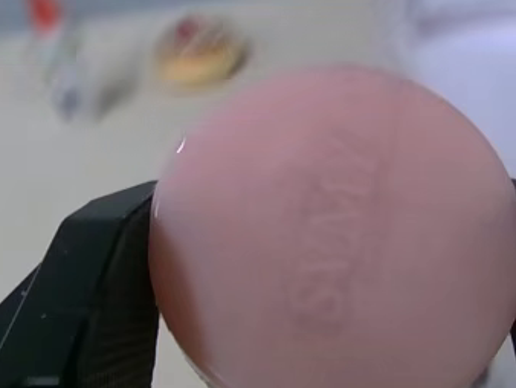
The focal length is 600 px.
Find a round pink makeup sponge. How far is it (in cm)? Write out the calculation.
Location: (338, 245)
Edge pixels: (186, 355), (490, 146)
Size in pixels = √((490 − 186)² + (355 − 146)²) = 369 px
Real size ≈ 5.5 cm
Distance from the camera = focal length × real size ÷ size in pixels = 600 × 5.5 ÷ 369 = 8.9 cm
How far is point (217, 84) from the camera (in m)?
0.513
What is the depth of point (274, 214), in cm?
8.6
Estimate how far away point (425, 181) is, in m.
0.089
